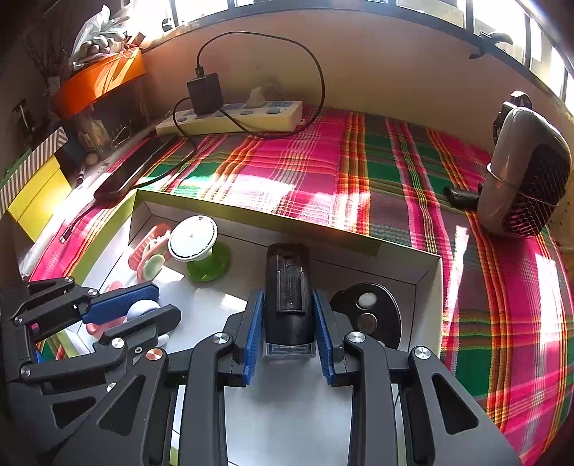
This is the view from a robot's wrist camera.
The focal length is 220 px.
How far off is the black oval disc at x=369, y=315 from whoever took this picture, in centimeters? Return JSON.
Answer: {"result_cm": 10.1}
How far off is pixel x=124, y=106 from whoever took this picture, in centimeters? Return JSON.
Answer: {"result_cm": 32.5}
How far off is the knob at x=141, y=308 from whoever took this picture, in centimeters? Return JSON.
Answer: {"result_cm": 11.0}
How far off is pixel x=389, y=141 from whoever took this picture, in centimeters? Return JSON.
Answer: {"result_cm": 25.7}
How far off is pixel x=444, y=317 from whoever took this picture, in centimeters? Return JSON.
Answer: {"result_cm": 11.4}
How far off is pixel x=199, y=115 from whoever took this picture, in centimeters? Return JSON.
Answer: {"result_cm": 30.2}
